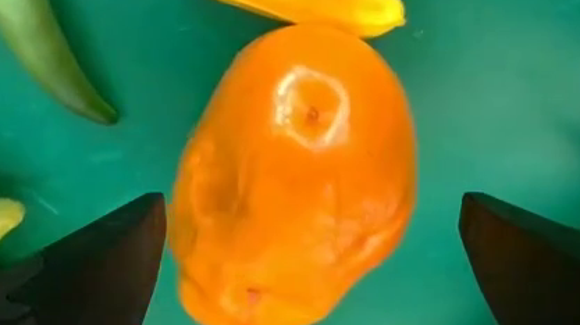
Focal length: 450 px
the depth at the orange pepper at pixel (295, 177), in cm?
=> 10.4 cm
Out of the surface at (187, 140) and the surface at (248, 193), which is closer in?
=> the surface at (248, 193)
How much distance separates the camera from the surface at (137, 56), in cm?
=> 14.6 cm
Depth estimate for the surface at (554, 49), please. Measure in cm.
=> 14.4 cm
